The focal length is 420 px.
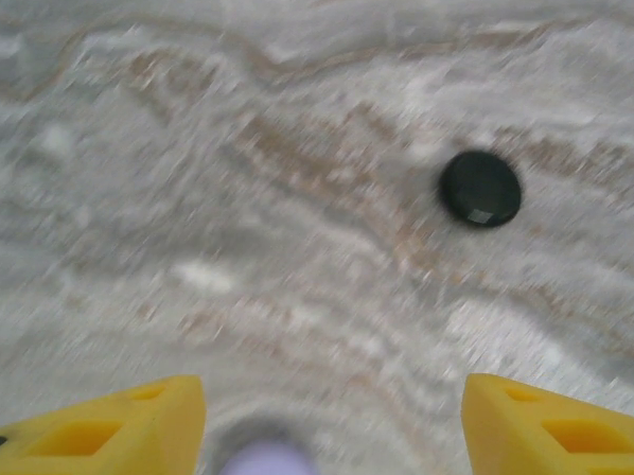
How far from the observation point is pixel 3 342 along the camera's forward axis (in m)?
0.20

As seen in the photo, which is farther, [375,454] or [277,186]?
[277,186]

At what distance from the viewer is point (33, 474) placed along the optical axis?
56 millimetres

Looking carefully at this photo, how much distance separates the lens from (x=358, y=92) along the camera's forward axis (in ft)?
0.85

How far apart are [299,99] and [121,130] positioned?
104mm

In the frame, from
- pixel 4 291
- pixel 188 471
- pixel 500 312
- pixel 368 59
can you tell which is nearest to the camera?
pixel 188 471

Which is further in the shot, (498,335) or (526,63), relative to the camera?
(526,63)

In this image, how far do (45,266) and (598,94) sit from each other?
1.180 ft

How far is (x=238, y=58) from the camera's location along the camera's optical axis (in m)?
0.26

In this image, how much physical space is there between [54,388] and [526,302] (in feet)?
0.83

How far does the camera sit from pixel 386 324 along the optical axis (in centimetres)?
22.6

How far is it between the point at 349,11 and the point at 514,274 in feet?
0.65

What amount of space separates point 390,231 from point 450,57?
0.13m

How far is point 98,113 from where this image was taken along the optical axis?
0.24 meters

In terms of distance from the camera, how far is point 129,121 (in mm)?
238

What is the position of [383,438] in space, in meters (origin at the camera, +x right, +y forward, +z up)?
(0.034, 0.211, -0.103)

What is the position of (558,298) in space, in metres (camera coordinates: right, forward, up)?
(0.143, 0.241, -0.036)

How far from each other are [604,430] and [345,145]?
0.21m

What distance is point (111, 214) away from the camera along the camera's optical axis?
0.22 metres

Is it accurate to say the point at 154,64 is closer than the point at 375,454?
No

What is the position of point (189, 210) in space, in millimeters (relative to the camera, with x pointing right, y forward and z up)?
(-70, 229, 15)

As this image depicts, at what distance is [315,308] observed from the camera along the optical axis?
0.735 ft

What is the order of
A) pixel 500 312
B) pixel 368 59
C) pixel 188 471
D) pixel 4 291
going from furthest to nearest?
1. pixel 368 59
2. pixel 500 312
3. pixel 4 291
4. pixel 188 471
